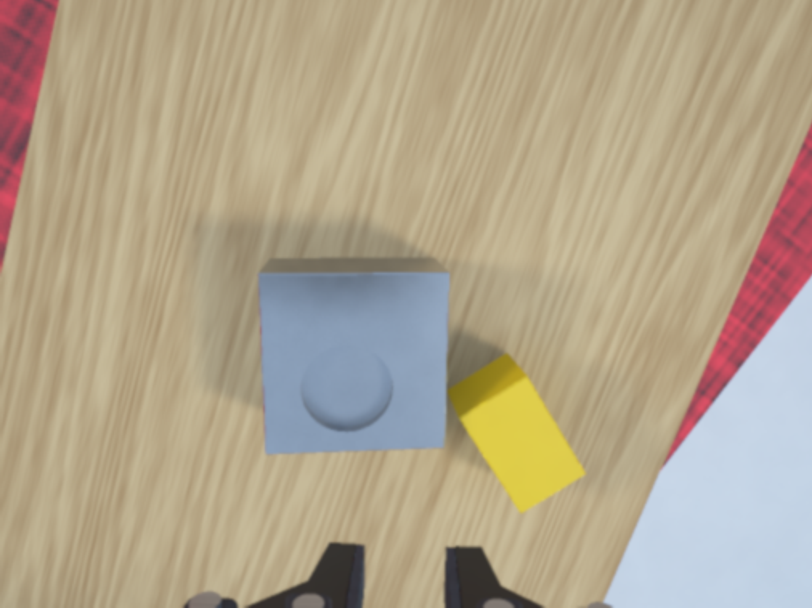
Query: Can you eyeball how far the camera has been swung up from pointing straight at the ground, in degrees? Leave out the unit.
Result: 14
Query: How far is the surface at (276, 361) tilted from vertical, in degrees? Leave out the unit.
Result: 90
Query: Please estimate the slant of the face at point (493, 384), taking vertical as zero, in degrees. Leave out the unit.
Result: 0
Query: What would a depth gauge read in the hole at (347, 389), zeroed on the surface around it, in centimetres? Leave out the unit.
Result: 0.5
